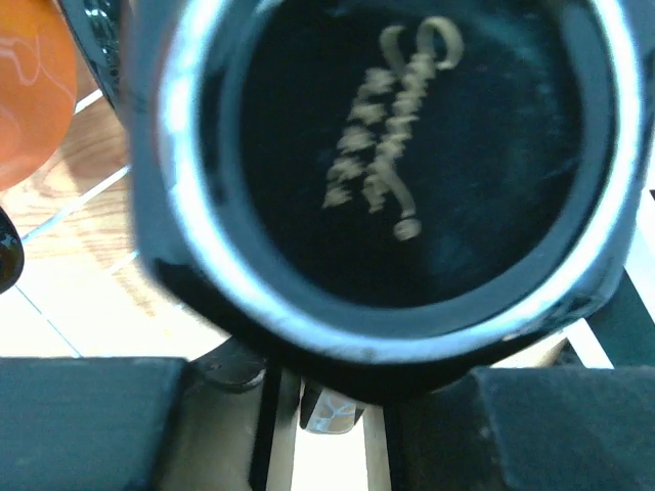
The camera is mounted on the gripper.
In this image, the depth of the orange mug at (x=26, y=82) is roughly 12 centimeters.
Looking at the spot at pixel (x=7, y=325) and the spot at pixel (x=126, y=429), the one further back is the spot at pixel (x=7, y=325).
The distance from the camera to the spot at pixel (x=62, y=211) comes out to 18 centimeters.
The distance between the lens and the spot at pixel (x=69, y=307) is 19 centimeters.
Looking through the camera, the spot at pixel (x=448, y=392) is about 4 centimeters away.
